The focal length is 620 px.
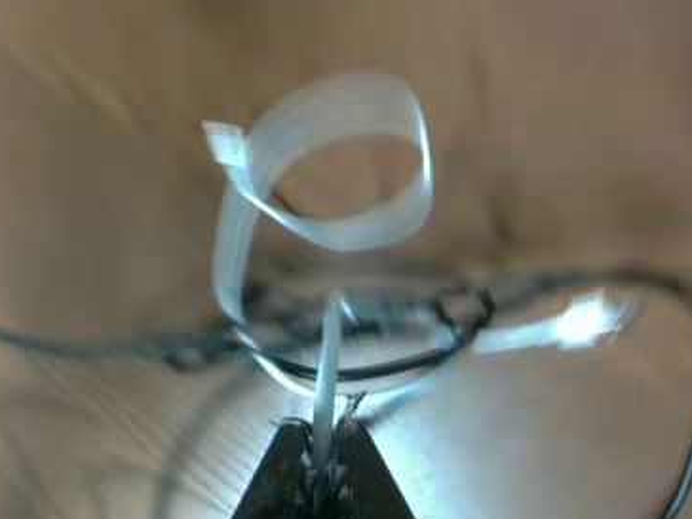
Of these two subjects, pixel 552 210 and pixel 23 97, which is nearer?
pixel 552 210

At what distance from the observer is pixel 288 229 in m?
0.360

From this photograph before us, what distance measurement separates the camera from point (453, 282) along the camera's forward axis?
332mm

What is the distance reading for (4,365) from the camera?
1.369 ft

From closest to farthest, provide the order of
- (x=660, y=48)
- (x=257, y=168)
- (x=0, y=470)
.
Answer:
(x=660, y=48) → (x=257, y=168) → (x=0, y=470)

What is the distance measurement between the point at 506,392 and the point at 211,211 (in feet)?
0.653

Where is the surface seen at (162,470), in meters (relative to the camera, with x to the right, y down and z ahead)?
(-0.115, 0.132, 0.377)

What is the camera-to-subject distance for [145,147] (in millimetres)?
392

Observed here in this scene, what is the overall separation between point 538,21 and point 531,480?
23.5 cm

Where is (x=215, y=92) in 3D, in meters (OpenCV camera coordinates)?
(-0.081, -0.104, 0.379)

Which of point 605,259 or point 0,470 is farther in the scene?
point 0,470

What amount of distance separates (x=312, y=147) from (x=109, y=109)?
149 millimetres

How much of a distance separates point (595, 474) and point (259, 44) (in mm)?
300

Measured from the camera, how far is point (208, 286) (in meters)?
0.374

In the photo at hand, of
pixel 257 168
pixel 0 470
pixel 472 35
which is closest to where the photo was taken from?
pixel 472 35

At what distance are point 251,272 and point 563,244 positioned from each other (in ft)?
0.568

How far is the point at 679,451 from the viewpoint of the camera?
29.8cm

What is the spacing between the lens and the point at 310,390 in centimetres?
35.1

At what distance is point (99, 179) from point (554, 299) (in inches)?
11.46

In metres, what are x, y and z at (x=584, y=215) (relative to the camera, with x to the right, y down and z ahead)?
(0.118, -0.022, 0.315)

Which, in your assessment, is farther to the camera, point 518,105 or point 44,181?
point 44,181

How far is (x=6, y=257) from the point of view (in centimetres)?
42.2

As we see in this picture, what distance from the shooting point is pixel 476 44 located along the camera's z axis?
33.5 centimetres
